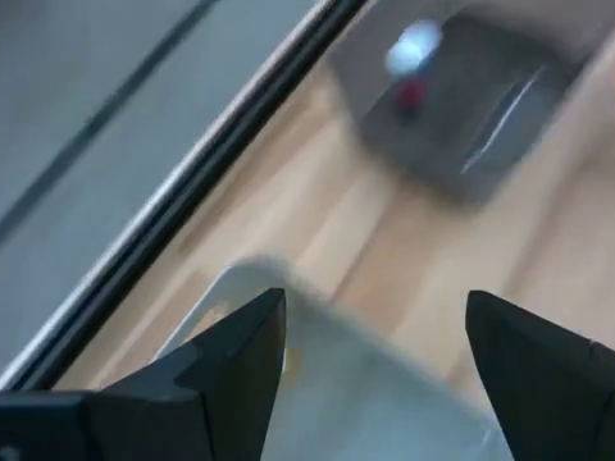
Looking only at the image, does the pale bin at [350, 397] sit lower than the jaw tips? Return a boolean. True
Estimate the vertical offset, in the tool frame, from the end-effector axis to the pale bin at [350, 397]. 5.6 inches down
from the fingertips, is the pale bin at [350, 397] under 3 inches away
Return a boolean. False
